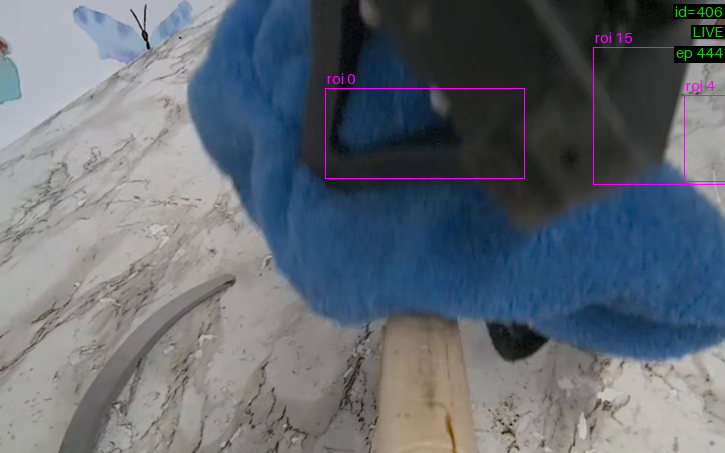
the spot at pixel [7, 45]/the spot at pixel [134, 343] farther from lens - The spot at pixel [7, 45].
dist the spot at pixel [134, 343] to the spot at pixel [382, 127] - 22.7 cm.
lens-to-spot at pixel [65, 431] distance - 26.7 cm.
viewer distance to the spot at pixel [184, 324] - 31.2 cm.
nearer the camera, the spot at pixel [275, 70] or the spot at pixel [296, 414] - The spot at pixel [275, 70].
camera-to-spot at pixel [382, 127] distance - 13.1 cm.
